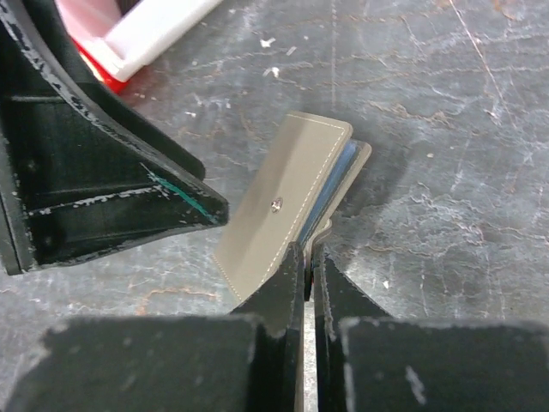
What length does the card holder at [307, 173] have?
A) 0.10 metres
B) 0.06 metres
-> A
